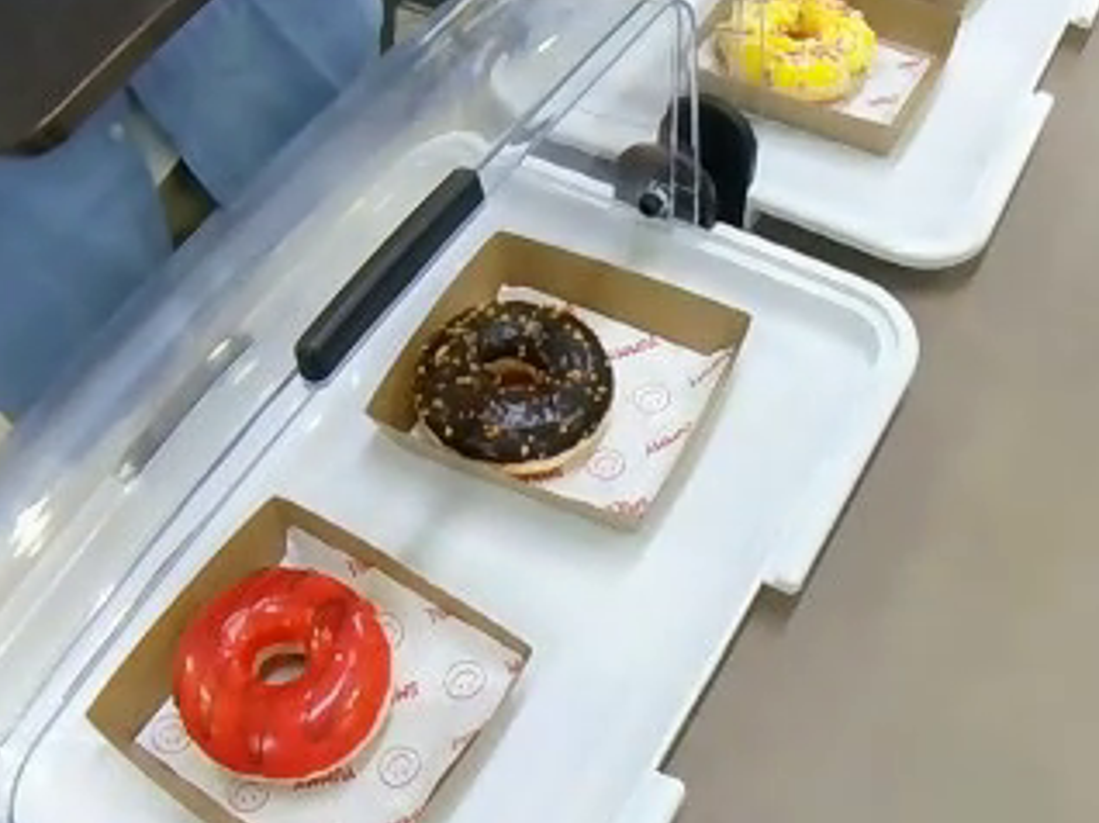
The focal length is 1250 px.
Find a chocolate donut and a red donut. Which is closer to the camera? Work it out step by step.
Chocolate donut: pixel (513, 378), depth ≈ 57.4 cm
Red donut: pixel (285, 665), depth ≈ 50.1 cm
Comparison: 50.1 < 57.4
Closer to the camera: red donut
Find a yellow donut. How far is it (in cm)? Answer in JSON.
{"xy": [793, 43], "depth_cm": 71.8}
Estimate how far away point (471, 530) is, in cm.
55.6
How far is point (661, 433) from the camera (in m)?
0.590
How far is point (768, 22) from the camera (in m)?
0.725
